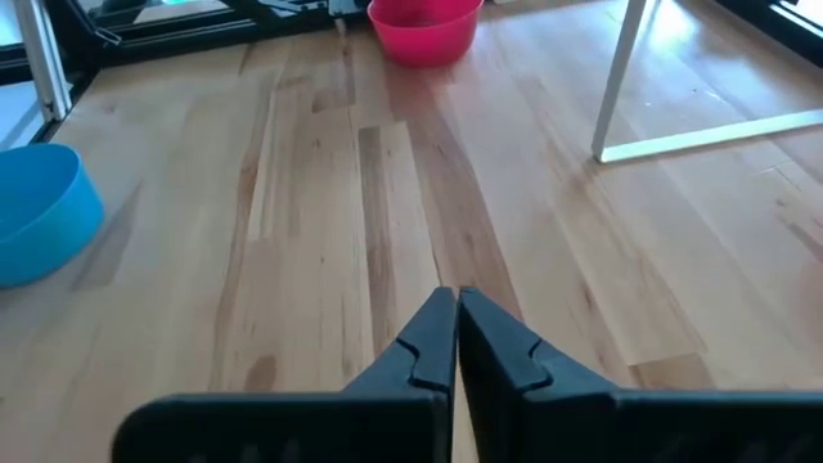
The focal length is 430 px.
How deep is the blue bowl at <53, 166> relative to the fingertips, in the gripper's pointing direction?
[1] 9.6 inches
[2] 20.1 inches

[1]

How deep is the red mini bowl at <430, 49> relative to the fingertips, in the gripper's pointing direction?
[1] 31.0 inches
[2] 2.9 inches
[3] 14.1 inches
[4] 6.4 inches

[3]

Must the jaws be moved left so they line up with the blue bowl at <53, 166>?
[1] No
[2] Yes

[2]

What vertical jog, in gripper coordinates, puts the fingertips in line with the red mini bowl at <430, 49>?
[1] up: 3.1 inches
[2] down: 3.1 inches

[1]

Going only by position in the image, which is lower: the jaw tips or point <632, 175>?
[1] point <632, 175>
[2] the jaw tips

[2]

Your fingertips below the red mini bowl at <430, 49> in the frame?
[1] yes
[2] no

[1]

